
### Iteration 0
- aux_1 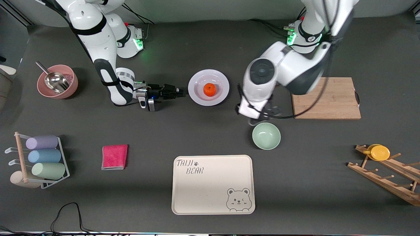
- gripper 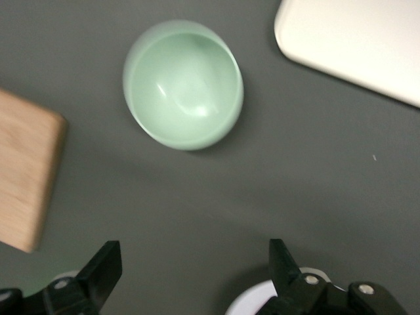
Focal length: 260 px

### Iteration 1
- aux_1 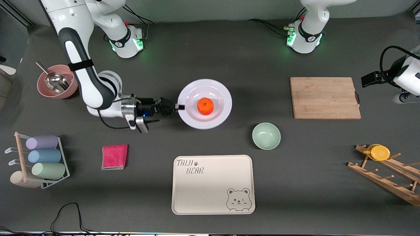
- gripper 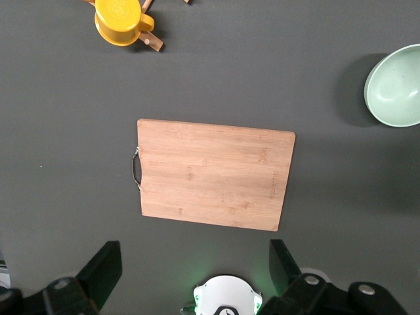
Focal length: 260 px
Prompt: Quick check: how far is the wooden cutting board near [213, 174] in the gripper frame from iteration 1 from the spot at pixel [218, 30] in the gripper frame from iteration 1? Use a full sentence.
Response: The spot at pixel [218, 30] in the gripper frame from iteration 1 lies at a distance from the wooden cutting board near [213, 174] in the gripper frame from iteration 1 of about 0.288m.

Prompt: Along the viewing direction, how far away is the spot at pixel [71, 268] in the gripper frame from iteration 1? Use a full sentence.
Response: The z-distance from the camera to the spot at pixel [71, 268] in the gripper frame from iteration 1 is 0.728m.

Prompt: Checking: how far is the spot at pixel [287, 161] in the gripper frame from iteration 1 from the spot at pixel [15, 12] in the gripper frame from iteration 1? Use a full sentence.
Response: The spot at pixel [287, 161] in the gripper frame from iteration 1 and the spot at pixel [15, 12] in the gripper frame from iteration 1 are 0.623m apart.

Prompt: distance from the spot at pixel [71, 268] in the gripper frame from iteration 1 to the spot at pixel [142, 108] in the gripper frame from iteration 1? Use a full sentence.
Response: The distance from the spot at pixel [71, 268] in the gripper frame from iteration 1 to the spot at pixel [142, 108] in the gripper frame from iteration 1 is 0.530m.

